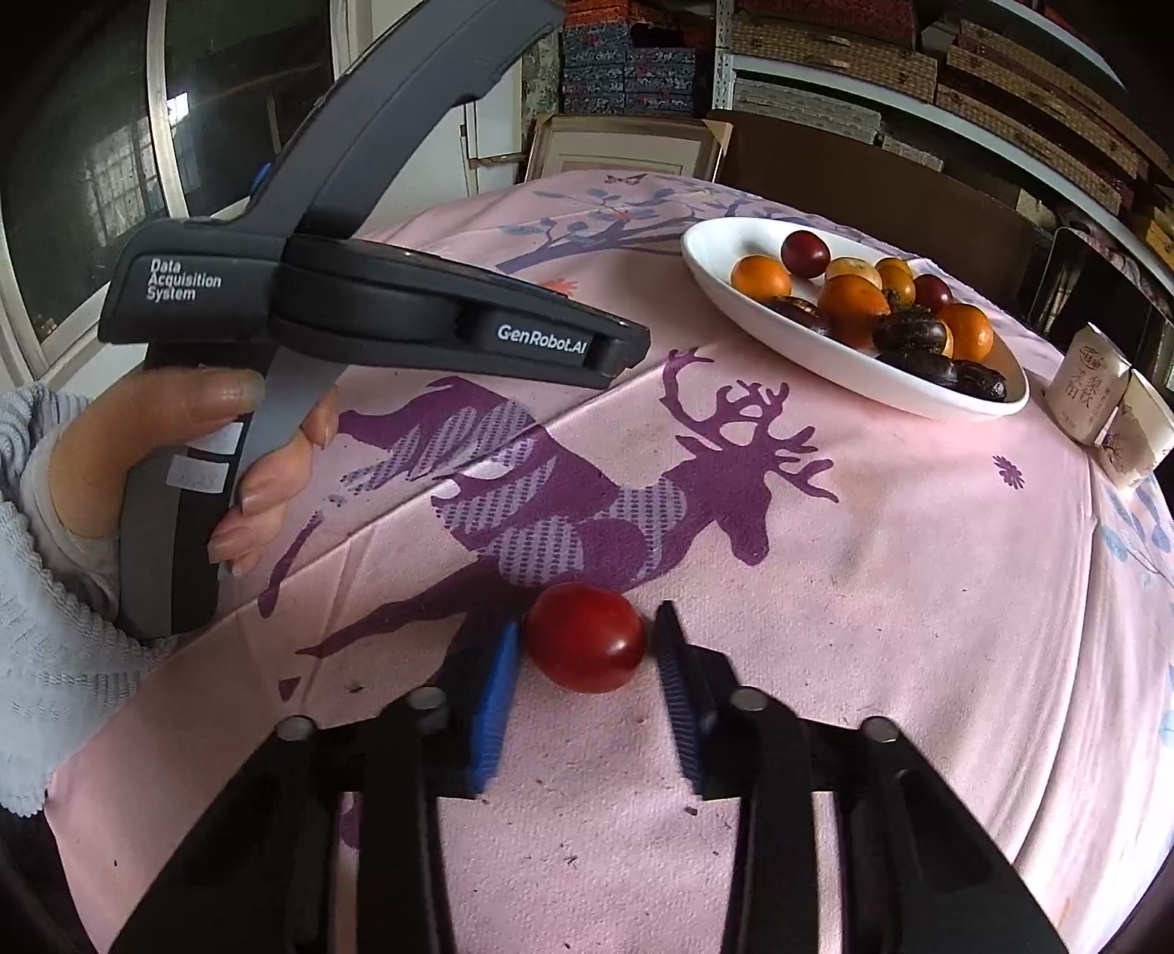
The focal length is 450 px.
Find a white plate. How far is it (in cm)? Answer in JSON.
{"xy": [715, 243], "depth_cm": 28.2}
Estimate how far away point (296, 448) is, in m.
0.111
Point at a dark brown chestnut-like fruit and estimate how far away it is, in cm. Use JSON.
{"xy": [927, 365], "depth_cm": 15.8}
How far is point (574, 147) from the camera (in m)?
1.078
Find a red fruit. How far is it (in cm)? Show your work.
Location: (585, 634)
Opposite edges: (524, 622), (643, 655)
Apparent span = sqrt((643 - 524)^2 + (655 - 622)^2) = 123 px
Physical span: about 3.2 cm
Distance = focal length * physical span / apparent span = 450 * 3.2 / 123 = 11.7 cm
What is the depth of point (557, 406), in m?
0.194
